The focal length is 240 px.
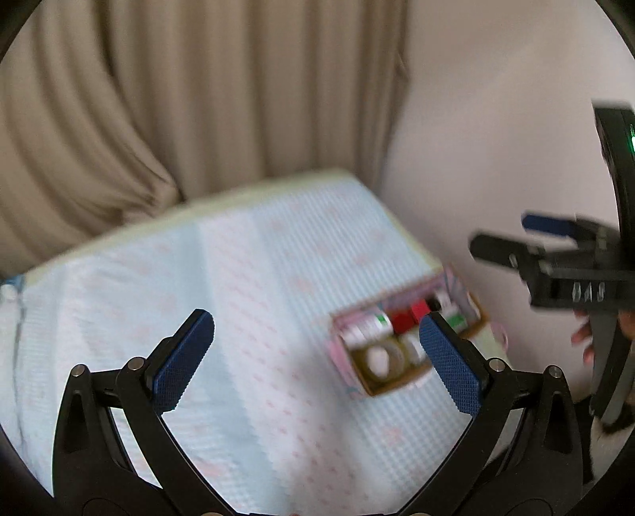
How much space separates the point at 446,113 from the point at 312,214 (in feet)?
1.900

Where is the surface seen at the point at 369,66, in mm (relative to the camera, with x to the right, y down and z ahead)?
(181, -647, 651)

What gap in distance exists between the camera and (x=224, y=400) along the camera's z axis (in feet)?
1.453

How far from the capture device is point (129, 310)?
552mm

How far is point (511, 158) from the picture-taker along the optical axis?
0.470m

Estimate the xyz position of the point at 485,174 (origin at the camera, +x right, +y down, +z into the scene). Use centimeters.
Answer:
(49.9, -23.5, 56.9)

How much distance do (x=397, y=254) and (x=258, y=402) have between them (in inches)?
22.45

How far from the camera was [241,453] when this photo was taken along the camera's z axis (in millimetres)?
364

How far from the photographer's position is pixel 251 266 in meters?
0.690

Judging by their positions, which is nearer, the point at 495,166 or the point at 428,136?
the point at 495,166

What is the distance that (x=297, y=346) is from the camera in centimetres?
54.5

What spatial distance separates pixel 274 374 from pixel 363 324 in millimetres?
230

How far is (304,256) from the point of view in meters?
0.724

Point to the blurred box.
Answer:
[393, 387]

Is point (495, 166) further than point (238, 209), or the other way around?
point (238, 209)

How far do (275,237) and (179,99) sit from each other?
534 mm

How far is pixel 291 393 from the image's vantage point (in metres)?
0.468

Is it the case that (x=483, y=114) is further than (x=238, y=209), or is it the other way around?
(x=238, y=209)
